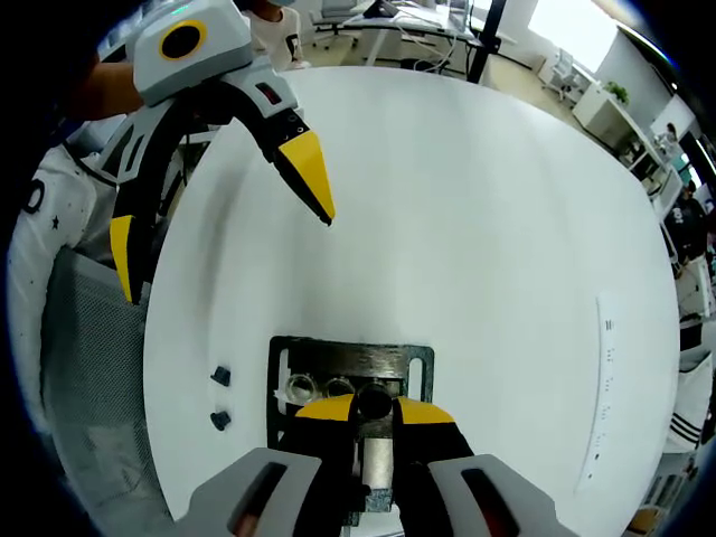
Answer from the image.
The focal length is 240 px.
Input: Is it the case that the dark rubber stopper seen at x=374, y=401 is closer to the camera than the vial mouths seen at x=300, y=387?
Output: yes
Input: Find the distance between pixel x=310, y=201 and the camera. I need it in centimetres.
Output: Approximately 12.1 centimetres.
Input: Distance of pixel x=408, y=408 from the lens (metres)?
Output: 0.092 metres from the camera.
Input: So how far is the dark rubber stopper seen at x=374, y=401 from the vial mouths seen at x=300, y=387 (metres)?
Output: Approximately 0.054 metres.
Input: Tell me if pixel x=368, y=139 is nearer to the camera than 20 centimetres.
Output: no
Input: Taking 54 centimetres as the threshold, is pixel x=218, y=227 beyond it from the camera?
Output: no
